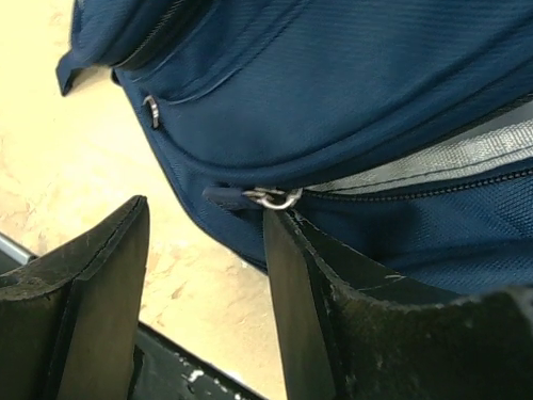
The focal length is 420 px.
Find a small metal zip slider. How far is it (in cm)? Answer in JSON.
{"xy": [272, 198], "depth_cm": 13.8}
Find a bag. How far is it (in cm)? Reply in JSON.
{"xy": [398, 132], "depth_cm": 11.3}
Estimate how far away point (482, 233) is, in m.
0.140
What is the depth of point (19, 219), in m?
0.355
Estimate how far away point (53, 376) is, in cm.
6.4
